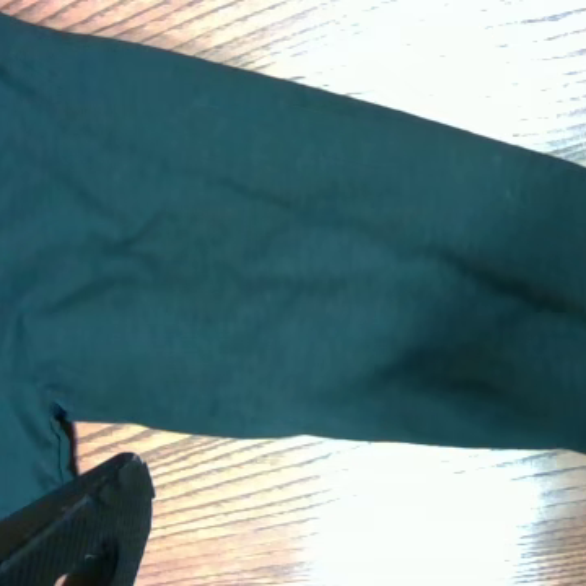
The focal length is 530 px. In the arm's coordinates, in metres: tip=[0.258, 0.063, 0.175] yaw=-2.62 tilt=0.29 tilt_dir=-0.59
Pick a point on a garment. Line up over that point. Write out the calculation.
Garment: at (184, 246)
Spot straight below the gripper: (419, 300)
Gap right in the image: about -0.130 m
Gap up in the image: about 0.025 m
Image right, in the arm's axes = (cos(yaw), sin(yaw)) = (cos(-2.62), sin(-2.62)) = (-0.867, -0.498)
Image up, in the arm's axes = (-sin(yaw), cos(yaw)) = (0.498, -0.867)
Move = gap right * image right + gap up * image up = -0.130 * (-0.867, -0.498) + 0.025 * (0.498, -0.867) = (0.125, 0.043) m
Goal = tip + move = (0.258, 0.063) + (0.125, 0.043) = (0.383, 0.106) m
Distance to move = sqrt(0.125^2 + 0.043^2) = 0.132 m
Lined up before moving (within 0.02 m)? 0.132 >= 0.02, so no
